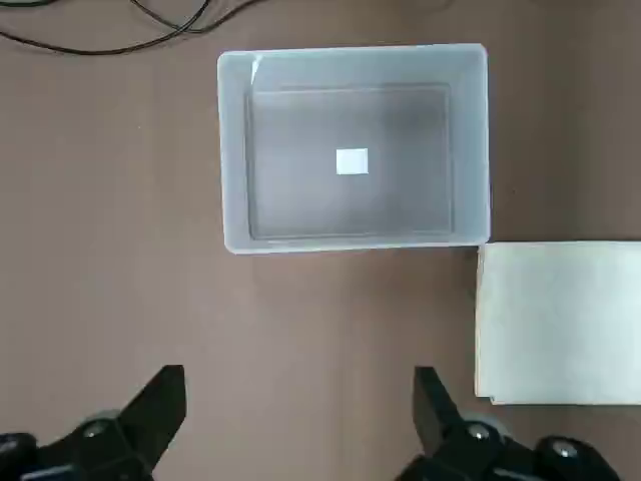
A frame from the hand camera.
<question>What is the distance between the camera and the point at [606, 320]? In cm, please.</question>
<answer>Approximately 56.7 cm.</answer>
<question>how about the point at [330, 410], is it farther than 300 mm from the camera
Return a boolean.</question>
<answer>True</answer>
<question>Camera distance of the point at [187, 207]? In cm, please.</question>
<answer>Approximately 57.0 cm.</answer>
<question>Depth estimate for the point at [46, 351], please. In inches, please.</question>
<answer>Approximately 22.8 in.</answer>
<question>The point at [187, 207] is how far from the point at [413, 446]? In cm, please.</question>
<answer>Approximately 49.2 cm.</answer>
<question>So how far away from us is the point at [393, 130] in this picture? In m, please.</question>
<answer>Approximately 0.566 m.</answer>
